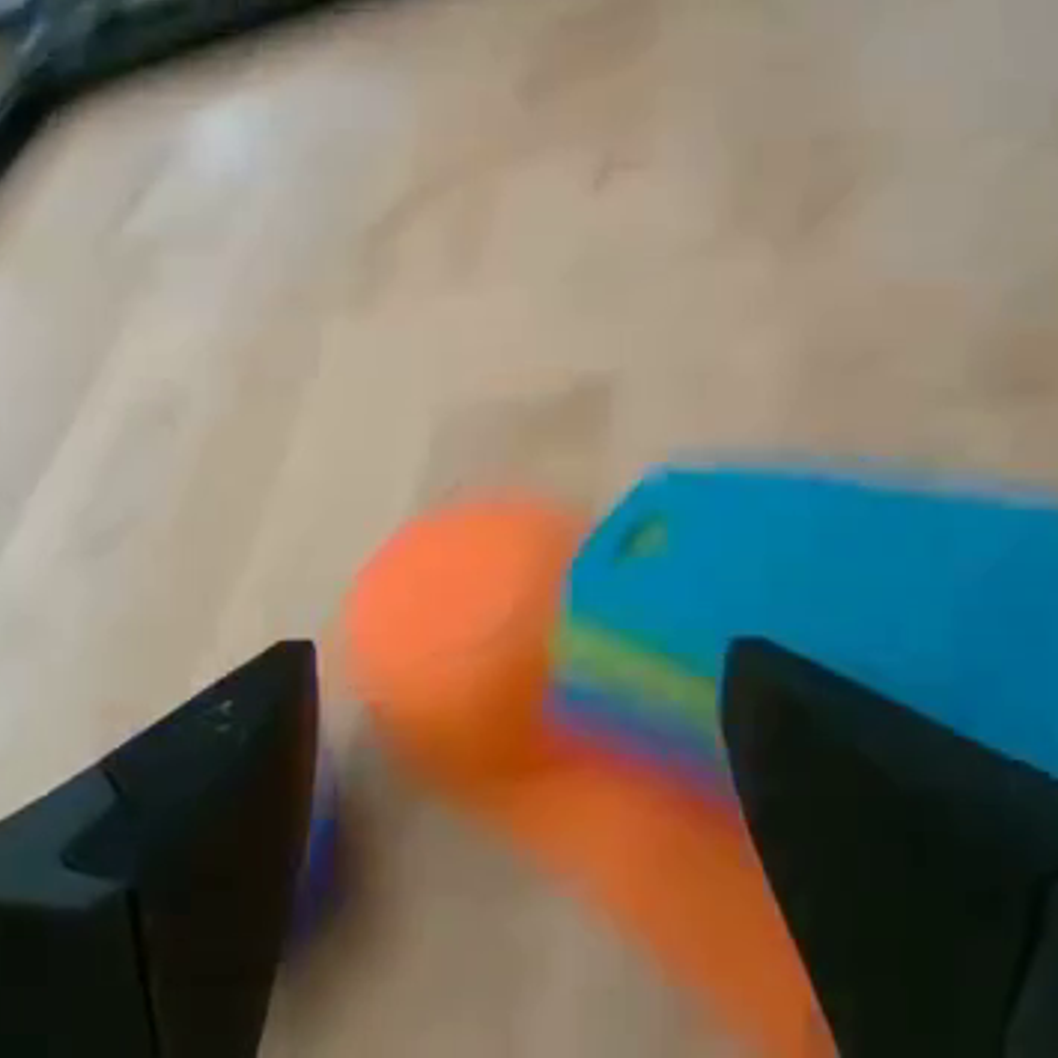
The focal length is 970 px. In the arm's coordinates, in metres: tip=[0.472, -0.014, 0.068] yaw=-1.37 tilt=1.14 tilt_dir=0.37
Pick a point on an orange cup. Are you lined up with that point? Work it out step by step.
Orange cup: pixel (457, 624)
Where the gripper would land, going straight down: (657, 929)
Error right in the image ≈ -0.024 m
Error up in the image ≈ 0.050 m
Image right, in the arm's axes = (cos(yaw), sin(yaw)) = (cos(-1.37), sin(-1.37)) = (0.199, -0.980)
Image up, in the arm's axes = (-sin(yaw), cos(yaw)) = (0.980, 0.199)
Move = error right * image right + error up * image up = -0.024 * (0.199, -0.980) + 0.050 * (0.980, 0.199) = (0.044, 0.033) m
New position = tip + move = (0.472, -0.014) + (0.044, 0.033) = (0.516, 0.019) m
Length of the move = sqrt(0.044^2 + 0.033^2) = 0.055 m
Lined up (within 0.02 m)? 0.055 >= 0.02, so no
